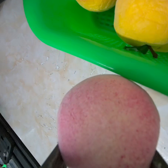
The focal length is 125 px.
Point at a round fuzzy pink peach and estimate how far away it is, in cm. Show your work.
Location: (107, 122)
Opposite edges: (57, 132), (159, 132)
Size in the image = 159 - 57 = 102 px
Real size ≈ 6.0 cm
Distance = focal length · real size / size in the image = 125 · 6.0 / 102 = 7.4 cm
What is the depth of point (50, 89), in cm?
27.0
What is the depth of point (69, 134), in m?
0.071
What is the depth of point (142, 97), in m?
0.076
